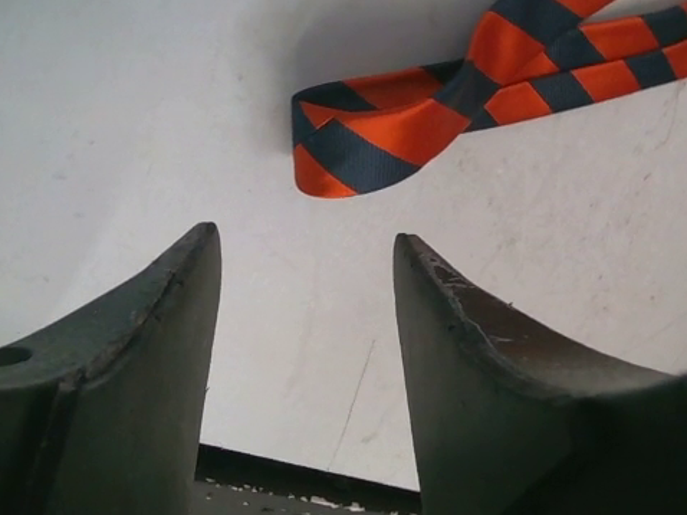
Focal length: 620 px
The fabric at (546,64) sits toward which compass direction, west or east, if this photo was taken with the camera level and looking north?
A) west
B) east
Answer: B
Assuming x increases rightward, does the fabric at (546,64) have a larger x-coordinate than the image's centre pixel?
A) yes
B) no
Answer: A
